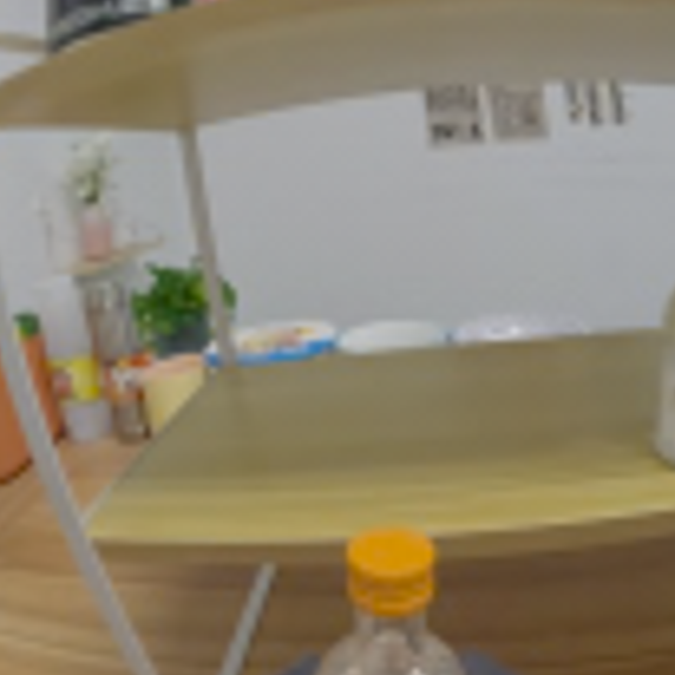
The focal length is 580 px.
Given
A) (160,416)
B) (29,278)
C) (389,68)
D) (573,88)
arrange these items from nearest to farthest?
(389,68), (160,416), (29,278), (573,88)

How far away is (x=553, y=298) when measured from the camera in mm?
1940

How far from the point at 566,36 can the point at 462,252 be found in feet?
5.932

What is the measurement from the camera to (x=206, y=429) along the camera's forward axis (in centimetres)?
28.2

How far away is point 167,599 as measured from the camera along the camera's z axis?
1.257 feet

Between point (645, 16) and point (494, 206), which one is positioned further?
point (494, 206)

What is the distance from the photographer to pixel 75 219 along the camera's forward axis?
1.273 m

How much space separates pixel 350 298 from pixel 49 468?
188.1 cm

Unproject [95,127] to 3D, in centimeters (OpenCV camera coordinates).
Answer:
(-11.4, -10.0, 24.0)

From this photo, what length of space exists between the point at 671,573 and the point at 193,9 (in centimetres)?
40.9

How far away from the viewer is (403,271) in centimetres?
199.7

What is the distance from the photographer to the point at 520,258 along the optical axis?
1919 mm

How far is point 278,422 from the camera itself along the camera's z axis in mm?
280

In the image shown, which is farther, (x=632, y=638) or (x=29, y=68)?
(x=632, y=638)

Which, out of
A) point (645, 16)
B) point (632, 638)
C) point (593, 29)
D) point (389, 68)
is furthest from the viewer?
point (632, 638)

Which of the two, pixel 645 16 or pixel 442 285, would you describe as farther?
pixel 442 285

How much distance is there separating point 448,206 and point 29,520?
1687 millimetres

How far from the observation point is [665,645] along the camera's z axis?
261 millimetres

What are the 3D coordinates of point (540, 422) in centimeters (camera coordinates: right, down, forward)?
(8.8, 3.6, 23.5)

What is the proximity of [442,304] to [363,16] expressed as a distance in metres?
1.895

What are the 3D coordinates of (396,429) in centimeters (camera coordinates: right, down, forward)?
(2.6, 4.1, 25.2)

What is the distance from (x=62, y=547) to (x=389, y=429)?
1.254ft

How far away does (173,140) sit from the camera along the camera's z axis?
2004 millimetres
